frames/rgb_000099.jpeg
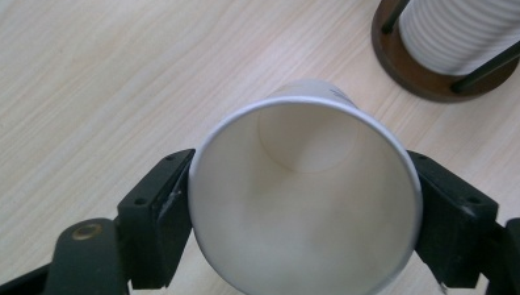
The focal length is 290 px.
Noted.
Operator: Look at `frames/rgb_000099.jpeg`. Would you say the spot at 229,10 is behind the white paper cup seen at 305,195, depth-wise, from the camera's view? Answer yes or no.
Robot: yes
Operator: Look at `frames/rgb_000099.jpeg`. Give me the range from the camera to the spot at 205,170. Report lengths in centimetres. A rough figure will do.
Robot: 9
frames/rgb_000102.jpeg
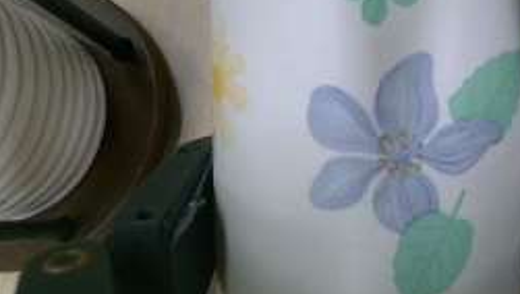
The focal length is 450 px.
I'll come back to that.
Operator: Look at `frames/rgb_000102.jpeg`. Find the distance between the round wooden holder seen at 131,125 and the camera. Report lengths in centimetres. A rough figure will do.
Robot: 16
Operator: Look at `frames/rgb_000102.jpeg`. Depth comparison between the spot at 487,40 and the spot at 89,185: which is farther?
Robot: spot at 89,185
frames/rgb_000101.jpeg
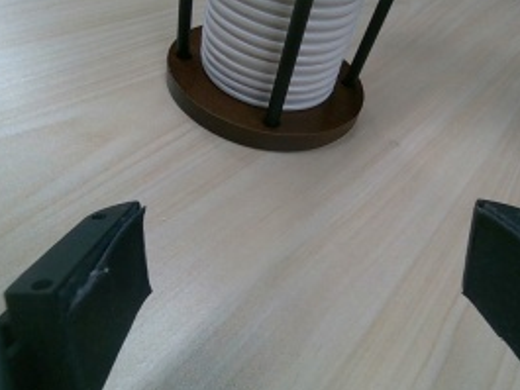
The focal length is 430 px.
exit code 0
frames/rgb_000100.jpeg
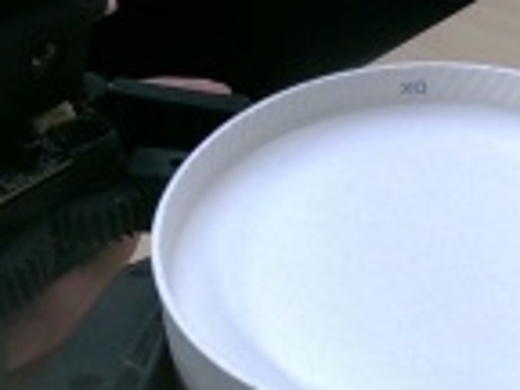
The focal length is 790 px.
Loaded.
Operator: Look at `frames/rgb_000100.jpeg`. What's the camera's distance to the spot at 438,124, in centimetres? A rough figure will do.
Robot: 9
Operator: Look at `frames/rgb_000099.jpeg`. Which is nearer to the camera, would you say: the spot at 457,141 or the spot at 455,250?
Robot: spot at 455,250
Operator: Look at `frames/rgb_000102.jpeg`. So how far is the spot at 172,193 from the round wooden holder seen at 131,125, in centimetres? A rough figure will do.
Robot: 10
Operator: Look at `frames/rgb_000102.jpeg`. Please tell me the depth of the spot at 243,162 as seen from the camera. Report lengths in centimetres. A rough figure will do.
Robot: 6
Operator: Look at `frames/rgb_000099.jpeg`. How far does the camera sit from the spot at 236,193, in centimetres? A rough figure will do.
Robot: 10
